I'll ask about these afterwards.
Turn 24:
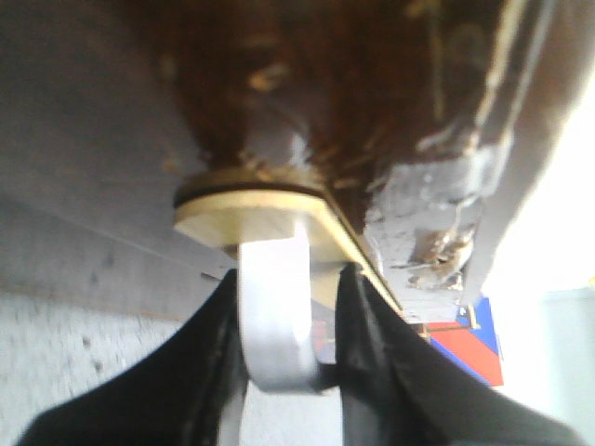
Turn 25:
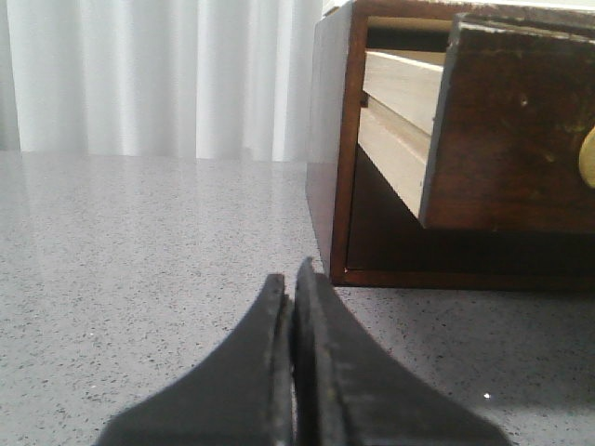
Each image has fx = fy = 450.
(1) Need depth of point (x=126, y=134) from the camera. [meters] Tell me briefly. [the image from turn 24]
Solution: Looks like 0.067 meters.
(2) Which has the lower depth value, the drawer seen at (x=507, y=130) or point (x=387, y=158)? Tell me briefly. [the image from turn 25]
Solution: Looks like the drawer seen at (x=507, y=130).
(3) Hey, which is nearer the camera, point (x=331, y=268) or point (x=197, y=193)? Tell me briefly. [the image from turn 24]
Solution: It looks like point (x=197, y=193) is nearer.
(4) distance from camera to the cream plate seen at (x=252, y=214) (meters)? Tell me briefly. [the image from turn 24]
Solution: Roughly 0.082 meters from the viewpoint.
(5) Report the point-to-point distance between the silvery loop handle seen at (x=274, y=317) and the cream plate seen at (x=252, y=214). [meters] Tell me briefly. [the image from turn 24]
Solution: 0.022 meters
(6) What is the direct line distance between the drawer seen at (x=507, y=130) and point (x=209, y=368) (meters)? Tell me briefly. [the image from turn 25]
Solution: Around 0.143 meters.
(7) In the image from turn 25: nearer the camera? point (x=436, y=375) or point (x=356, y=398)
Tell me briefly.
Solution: Point (x=356, y=398) is closer to the camera.
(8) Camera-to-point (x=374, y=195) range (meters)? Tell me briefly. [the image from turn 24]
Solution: 0.090 meters, roughly.
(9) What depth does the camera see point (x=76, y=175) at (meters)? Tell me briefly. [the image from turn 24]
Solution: 0.083 meters.
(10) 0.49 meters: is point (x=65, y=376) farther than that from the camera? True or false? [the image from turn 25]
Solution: False.
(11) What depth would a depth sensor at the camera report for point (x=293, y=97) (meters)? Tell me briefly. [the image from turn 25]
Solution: The camera is 0.734 meters from point (x=293, y=97).
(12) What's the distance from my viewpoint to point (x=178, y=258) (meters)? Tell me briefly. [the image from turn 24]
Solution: Maybe 0.158 meters.
